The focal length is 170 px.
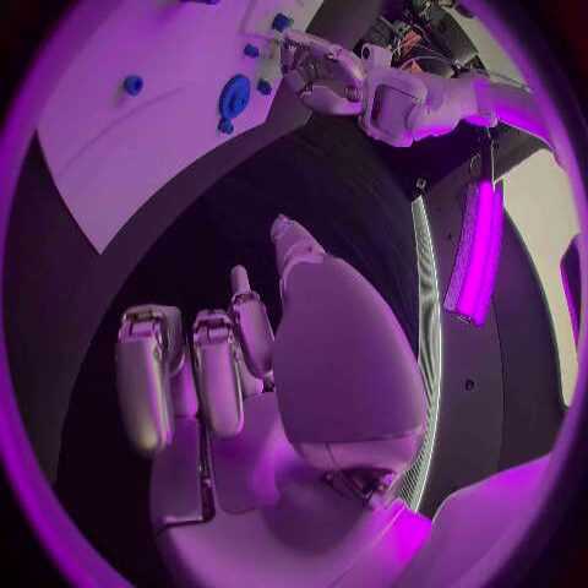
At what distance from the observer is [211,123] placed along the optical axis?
7.02 inches

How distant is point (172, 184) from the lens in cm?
19.8

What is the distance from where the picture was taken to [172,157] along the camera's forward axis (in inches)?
6.20

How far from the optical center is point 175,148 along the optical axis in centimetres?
15.3
